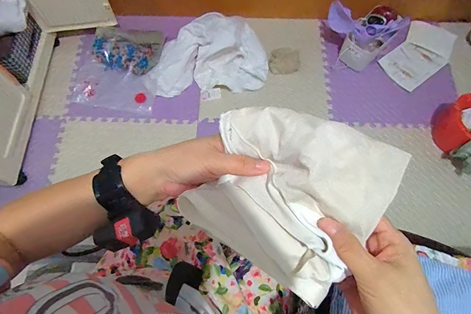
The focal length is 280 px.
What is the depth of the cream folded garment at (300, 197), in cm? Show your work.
Opposite edges: (219, 116), (383, 215)
Actual size ≈ 17.8 cm
Size in pixels = √((383 − 219)² + (215 − 116)²) = 192 px
Depth = focal length × actual size ÷ size in pixels = 280 × 17.8 ÷ 192 = 26.0 cm
